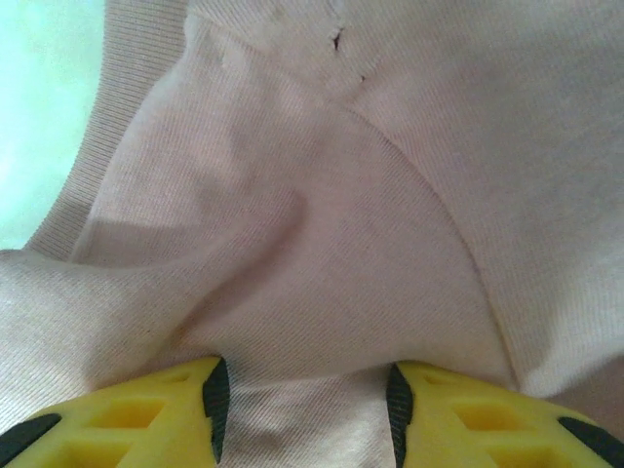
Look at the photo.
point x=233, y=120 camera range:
8.1 cm
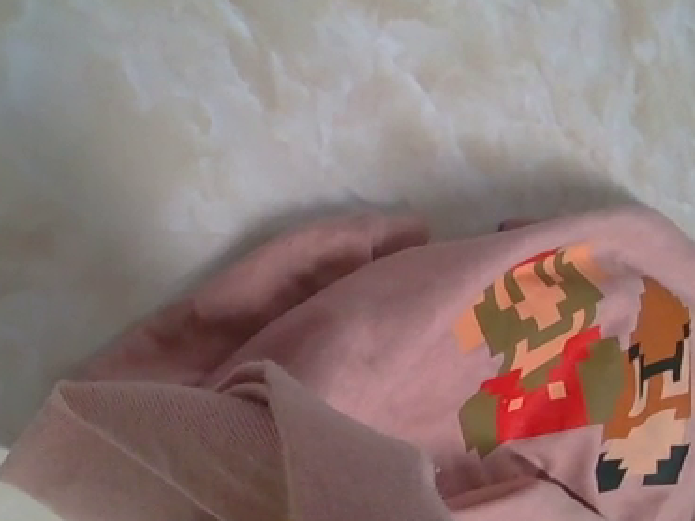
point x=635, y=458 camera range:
36.1 cm
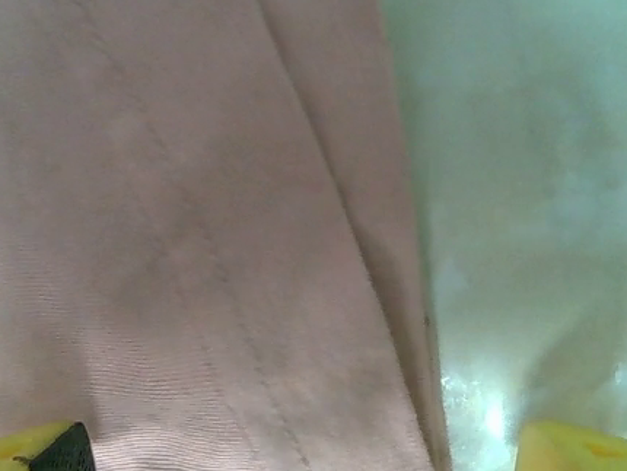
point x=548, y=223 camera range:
8.7 cm
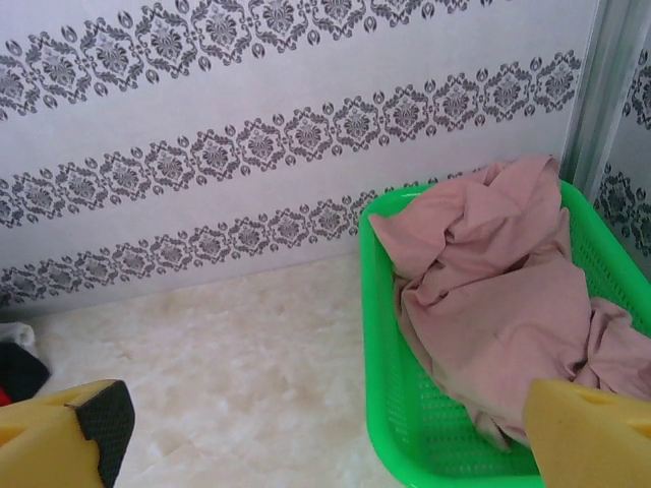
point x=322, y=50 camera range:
42.3 cm
